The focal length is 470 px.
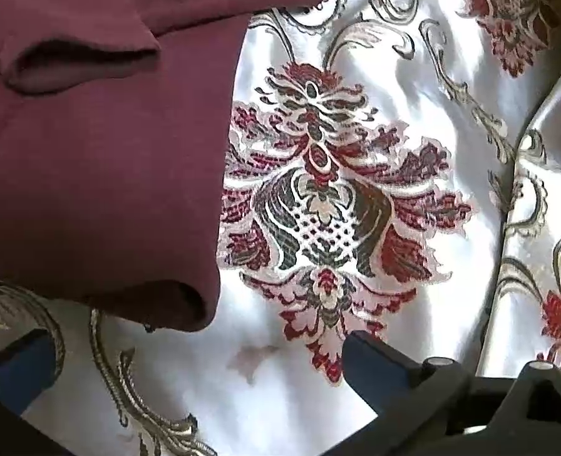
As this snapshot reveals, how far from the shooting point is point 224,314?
184 mm

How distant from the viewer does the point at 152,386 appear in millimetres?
158

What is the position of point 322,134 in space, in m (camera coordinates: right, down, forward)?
(0.026, -0.056, 0.276)

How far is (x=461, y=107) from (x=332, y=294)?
186mm

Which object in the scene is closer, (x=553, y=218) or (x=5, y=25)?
(x=5, y=25)

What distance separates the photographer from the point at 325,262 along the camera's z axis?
22.7 centimetres

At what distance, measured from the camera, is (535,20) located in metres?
0.364

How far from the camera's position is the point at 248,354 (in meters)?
0.179

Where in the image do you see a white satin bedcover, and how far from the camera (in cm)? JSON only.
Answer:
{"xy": [412, 52], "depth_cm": 30.6}

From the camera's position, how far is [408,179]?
243mm

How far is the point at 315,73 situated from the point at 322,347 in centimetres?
18.9

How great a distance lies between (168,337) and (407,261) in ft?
0.389

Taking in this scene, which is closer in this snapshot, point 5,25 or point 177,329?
point 177,329

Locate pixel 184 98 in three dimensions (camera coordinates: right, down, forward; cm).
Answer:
(-4.9, -6.8, 23.4)

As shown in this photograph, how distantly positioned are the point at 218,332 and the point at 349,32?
23.4 centimetres

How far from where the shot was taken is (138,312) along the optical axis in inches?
6.56

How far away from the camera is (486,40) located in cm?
34.3

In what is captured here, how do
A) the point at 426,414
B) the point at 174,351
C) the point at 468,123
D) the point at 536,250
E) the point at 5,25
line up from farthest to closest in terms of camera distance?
the point at 468,123
the point at 536,250
the point at 5,25
the point at 174,351
the point at 426,414
